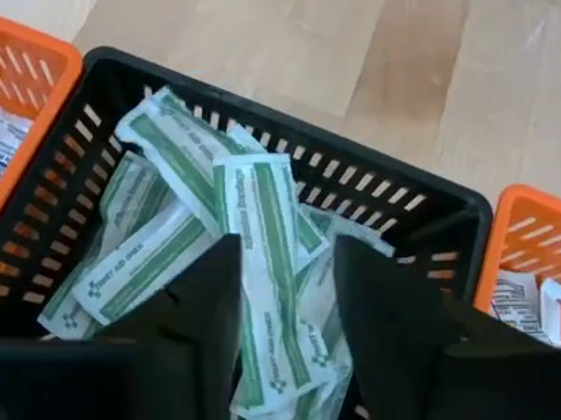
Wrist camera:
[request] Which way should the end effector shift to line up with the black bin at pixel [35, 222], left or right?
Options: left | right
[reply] left
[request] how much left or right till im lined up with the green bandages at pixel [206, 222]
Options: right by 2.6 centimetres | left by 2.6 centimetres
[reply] left by 2.6 centimetres
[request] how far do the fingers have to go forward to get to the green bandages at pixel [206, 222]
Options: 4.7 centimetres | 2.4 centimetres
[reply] 4.7 centimetres
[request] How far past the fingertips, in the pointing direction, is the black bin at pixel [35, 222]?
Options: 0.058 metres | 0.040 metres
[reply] 0.040 metres
